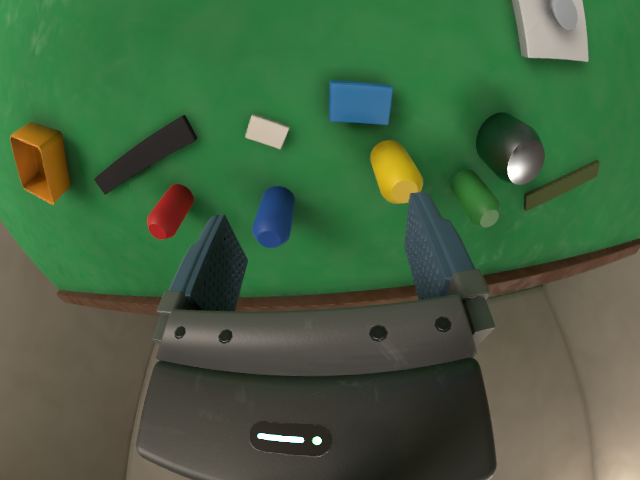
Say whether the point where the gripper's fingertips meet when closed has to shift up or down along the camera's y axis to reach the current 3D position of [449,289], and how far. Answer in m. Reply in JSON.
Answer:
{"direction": "down", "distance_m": 0.023}

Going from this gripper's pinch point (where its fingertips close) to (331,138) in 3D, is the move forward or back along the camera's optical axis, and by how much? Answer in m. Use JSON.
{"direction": "forward", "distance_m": 0.103}

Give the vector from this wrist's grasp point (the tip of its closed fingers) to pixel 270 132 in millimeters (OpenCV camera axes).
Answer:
(-48, -100, 92)

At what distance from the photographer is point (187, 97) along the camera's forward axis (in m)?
0.197

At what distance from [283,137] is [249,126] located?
36mm

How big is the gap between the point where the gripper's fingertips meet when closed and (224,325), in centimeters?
7.6

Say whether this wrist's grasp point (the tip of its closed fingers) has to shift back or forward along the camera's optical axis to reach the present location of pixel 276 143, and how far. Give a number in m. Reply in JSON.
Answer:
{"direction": "forward", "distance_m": 0.101}

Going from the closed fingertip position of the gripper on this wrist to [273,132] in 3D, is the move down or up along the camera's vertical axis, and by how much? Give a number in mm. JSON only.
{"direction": "up", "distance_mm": 100}

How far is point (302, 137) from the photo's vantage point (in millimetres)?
234

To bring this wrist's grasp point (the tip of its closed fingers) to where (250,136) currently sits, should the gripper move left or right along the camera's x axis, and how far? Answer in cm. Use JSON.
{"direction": "left", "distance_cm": 6.9}

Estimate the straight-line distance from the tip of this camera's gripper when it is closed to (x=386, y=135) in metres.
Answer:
0.157

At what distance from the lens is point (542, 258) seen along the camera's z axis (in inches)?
14.26

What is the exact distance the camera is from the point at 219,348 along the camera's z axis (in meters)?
0.062

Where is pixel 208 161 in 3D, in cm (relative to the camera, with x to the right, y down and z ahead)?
(-12.7, -8.9, 25.1)

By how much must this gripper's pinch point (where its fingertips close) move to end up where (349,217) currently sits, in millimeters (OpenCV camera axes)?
(38, -23, 176)

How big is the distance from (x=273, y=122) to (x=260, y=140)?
0.077 ft

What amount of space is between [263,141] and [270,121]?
0.074 feet

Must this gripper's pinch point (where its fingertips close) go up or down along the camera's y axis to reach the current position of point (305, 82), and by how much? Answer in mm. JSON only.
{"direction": "up", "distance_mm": 139}

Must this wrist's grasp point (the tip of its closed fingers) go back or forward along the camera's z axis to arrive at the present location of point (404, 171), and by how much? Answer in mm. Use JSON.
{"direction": "forward", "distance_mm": 60}

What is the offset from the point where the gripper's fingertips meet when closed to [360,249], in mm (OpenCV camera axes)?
(58, 19, 217)
